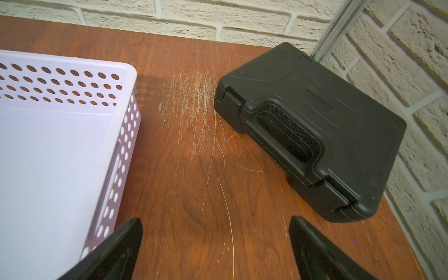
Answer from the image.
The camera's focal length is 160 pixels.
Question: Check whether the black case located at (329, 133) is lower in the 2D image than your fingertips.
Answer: No.

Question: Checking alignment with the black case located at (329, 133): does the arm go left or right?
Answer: To bring the tool in line with the black case located at (329, 133), nudge it right.

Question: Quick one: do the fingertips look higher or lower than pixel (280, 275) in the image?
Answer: The fingertips are higher in the image.

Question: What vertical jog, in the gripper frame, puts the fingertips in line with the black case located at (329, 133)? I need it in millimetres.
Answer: To line the gripper up with the black case located at (329, 133) in its own frame, it must move 6 millimeters up.

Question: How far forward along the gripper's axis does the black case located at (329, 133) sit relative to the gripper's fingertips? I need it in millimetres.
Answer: The gripper's remaining advance to be level with the black case located at (329, 133) is 113 millimeters.

